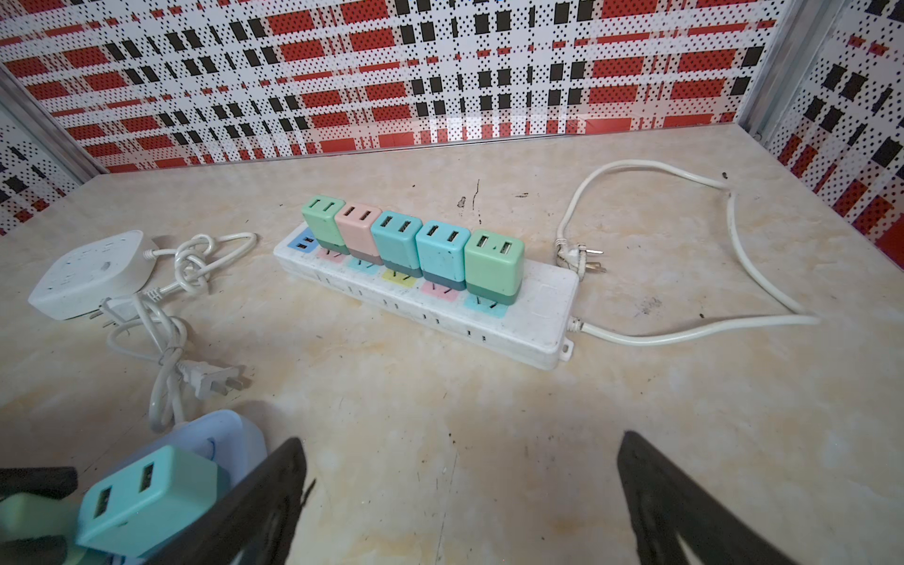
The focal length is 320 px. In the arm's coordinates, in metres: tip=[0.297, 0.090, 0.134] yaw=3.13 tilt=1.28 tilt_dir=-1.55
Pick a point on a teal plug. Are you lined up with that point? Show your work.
Teal plug: pixel (139, 507)
Spot straight below the gripper: (483, 543)
Gap right in the picture ≈ -0.151 m
Gap up in the picture ≈ 0.002 m
Picture right, in the arm's axes = (cos(yaw), sin(yaw)) = (cos(3.13), sin(3.13)) = (-1.000, 0.012)
Picture up, in the arm's axes = (-sin(yaw), cos(yaw)) = (-0.012, -1.000)
Move = gap right × picture right + gap up × picture up = -0.151 × (-1.000, 0.012) + 0.002 × (-0.012, -1.000) = (0.151, -0.004) m
Goal = tip + move = (0.297, 0.090) + (0.151, -0.004) = (0.448, 0.086) m
Distance to move = √(0.151² + (-0.004)²) = 0.151 m
Lined up (within 0.02 m)? 0.151 ≥ 0.02, so no
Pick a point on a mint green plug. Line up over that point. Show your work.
Mint green plug: pixel (494, 254)
Spot straight below the gripper: (483, 543)
Gap right in the picture ≈ 0.021 m
Gap up in the picture ≈ 0.138 m
Picture right, in the arm's axes = (cos(yaw), sin(yaw)) = (cos(3.13), sin(3.13)) = (-1.000, 0.012)
Picture up, in the arm's axes = (-sin(yaw), cos(yaw)) = (-0.012, -1.000)
Move = gap right × picture right + gap up × picture up = 0.021 × (-1.000, 0.012) + 0.138 × (-0.012, -1.000) = (-0.023, -0.138) m
Goal = tip + move = (0.297, 0.090) + (-0.023, -0.138) = (0.274, -0.048) m
Distance to move = √((-0.023)² + (-0.138)²) = 0.140 m
Lined up to begin with (within 0.02 m)? 0.140 ≥ 0.02, so no
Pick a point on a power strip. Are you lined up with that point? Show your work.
Power strip: pixel (522, 330)
Spot straight below the gripper: (483, 543)
Gap right in the picture ≈ 0.039 m
Gap up in the picture ≈ 0.110 m
Picture right, in the arm's axes = (cos(yaw), sin(yaw)) = (cos(3.13), sin(3.13)) = (-1.000, 0.012)
Picture up, in the arm's axes = (-sin(yaw), cos(yaw)) = (-0.012, -1.000)
Move = gap right × picture right + gap up × picture up = 0.039 × (-1.000, 0.012) + 0.110 × (-0.012, -1.000) = (-0.040, -0.110) m
Goal = tip + move = (0.297, 0.090) + (-0.040, -0.110) = (0.257, -0.020) m
Distance to move = √((-0.040)² + (-0.110)²) = 0.117 m
Lined up (within 0.02 m)? 0.117 ≥ 0.02, so no
